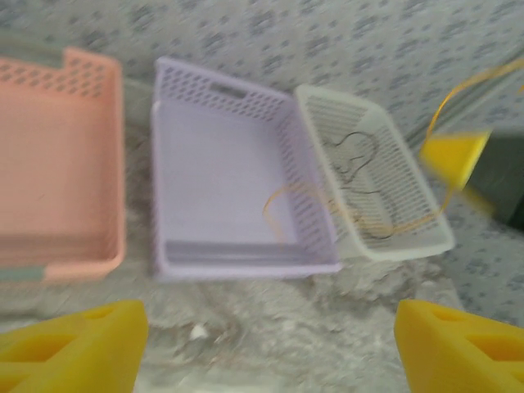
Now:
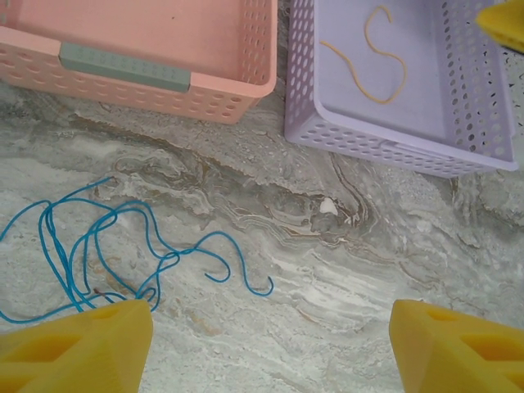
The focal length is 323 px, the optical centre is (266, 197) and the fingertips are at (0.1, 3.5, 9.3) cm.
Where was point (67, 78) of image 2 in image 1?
out of view
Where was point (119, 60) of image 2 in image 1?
out of view
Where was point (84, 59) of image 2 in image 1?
out of view
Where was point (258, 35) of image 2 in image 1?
[111, 215]
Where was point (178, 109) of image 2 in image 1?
[44, 284]
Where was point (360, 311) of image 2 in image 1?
out of view
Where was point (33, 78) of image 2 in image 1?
out of view
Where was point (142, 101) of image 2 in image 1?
[7, 284]
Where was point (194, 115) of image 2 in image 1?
[61, 283]
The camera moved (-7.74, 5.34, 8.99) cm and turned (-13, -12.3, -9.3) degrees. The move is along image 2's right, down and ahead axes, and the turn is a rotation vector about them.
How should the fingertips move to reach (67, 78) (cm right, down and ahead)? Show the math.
Match in image 1: out of view, so can't triangulate
Estimated depth ≈ 23.3 cm
Right of the camera ≈ -14.6 cm
Down from the camera ≈ -8.7 cm
Offset = (right, down, depth) − fingertips = (-14.6, -8.7, 23.3) − (0.1, 3.5, 9.3) = (-14.7, -12.2, 14.0) cm
Between the fingers? no
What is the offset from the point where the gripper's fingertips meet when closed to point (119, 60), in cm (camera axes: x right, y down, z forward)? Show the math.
Match in image 1: out of view, so can't triangulate
Estimated depth ≈ 20.7 cm
Right of the camera = (x − centre x) × depth ÷ focal length = (119 − 266) × 20.7 ÷ 323 = -9.4 cm
Down from the camera = (y − centre y) × depth ÷ focal length = (60 − 197) × 20.7 ÷ 323 = -8.8 cm
Offset = (right, down, depth) − fingertips = (-9.4, -8.8, 20.7) − (0.1, 3.5, 9.3) = (-9.5, -12.3, 11.4) cm
Between the fingers? no
